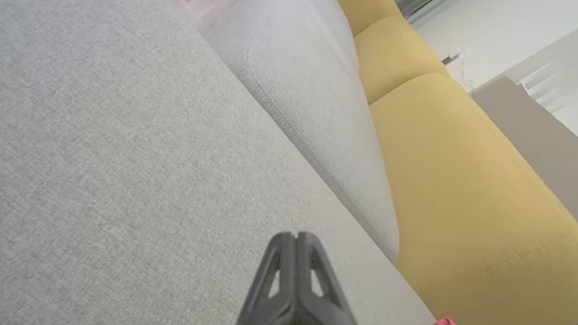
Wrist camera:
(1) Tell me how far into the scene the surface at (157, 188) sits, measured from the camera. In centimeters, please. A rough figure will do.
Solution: Around 26 centimeters.
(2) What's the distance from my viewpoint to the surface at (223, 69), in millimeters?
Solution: 463 millimeters or so.
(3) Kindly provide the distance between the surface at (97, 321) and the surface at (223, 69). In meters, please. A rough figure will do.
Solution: About 0.33 meters, straight-line.
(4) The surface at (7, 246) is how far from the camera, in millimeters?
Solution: 171 millimeters, roughly.
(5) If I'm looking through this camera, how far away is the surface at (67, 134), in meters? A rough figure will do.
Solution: Looks like 0.22 meters.
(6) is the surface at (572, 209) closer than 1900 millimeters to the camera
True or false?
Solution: True.
